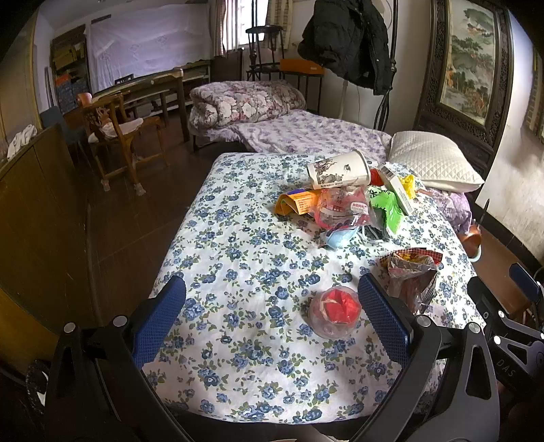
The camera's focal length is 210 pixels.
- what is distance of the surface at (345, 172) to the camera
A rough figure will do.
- 27 centimeters
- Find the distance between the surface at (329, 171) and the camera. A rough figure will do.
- 28 centimeters
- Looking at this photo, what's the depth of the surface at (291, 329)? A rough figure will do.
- 19 centimeters
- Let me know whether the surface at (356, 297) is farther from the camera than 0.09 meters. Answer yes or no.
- Yes
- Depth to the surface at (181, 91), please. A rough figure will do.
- 152 centimeters
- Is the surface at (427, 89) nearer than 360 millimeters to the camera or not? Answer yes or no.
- No
